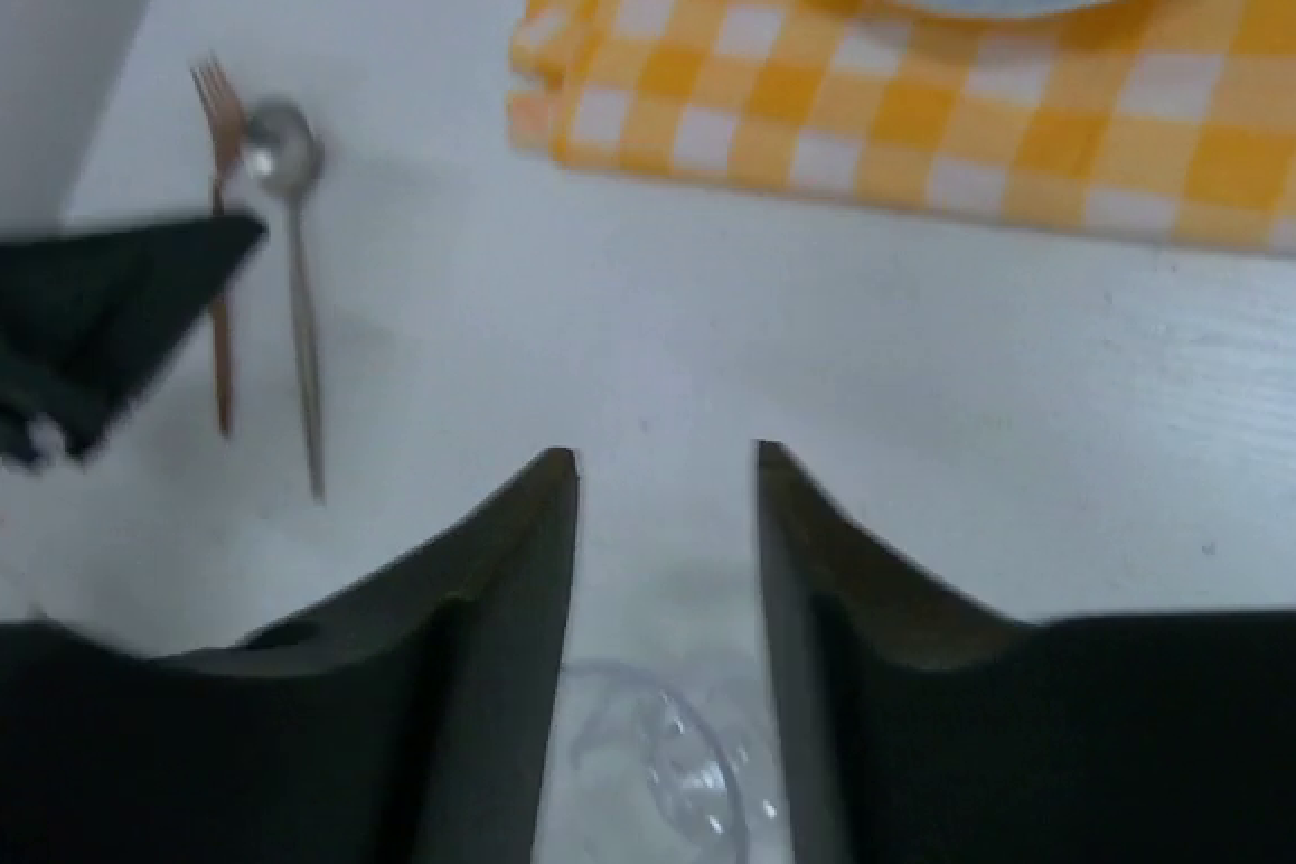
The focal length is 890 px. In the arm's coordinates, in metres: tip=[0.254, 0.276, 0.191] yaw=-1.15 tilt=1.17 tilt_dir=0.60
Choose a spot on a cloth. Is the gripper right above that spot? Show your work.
Cloth: at (1221, 106)
Where the gripper would land: (880, 521)
Error right in the picture ≈ 0.116 m
Error up in the picture ≈ 0.117 m
Picture right, in the arm's axes = (cos(yaw), sin(yaw)) = (cos(-1.15), sin(-1.15)) = (0.408, -0.913)
Picture up, in the arm's axes = (-sin(yaw), cos(yaw)) = (0.913, 0.408)
Move = error right * picture right + error up * picture up = 0.116 * (0.408, -0.913) + 0.117 * (0.913, 0.408) = (0.154, -0.058) m
Goal = tip + move = (0.254, 0.276) + (0.154, -0.058) = (0.408, 0.218) m
Length of the move = sqrt(0.154^2 + (-0.058)^2) = 0.165 m
Lined up (within 0.02 m)? 0.165 >= 0.02, so no
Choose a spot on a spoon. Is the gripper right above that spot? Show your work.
Spoon: at (280, 144)
Where the gripper would land: (880, 521)
Error right in the picture ≈ -0.292 m
Error up in the picture ≈ 0.199 m
Picture right, in the arm's axes = (cos(yaw), sin(yaw)) = (cos(-1.15), sin(-1.15)) = (0.408, -0.913)
Picture up, in the arm's axes = (-sin(yaw), cos(yaw)) = (0.913, 0.408)
Move = error right * picture right + error up * picture up = -0.292 * (0.408, -0.913) + 0.199 * (0.913, 0.408) = (0.063, 0.348) m
Goal = tip + move = (0.254, 0.276) + (0.063, 0.348) = (0.317, 0.624) m
Length of the move = sqrt(0.063^2 + 0.348^2) = 0.354 m
Lined up (within 0.02 m)? 0.354 >= 0.02, so no
